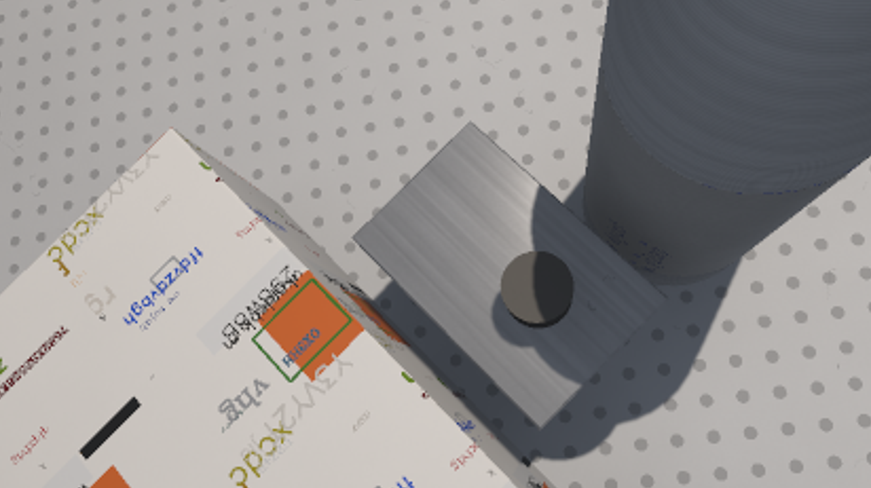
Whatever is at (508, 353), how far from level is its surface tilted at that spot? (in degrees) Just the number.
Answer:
0
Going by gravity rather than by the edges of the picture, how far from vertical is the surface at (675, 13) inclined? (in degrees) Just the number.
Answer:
22
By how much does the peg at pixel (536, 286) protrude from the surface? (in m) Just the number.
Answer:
0.011
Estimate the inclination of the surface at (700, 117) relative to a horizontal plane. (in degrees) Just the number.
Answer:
68
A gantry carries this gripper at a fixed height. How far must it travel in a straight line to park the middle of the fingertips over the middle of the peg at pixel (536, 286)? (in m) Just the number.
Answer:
0.043
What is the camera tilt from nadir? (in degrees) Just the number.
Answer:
17
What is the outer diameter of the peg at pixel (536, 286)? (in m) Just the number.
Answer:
0.015
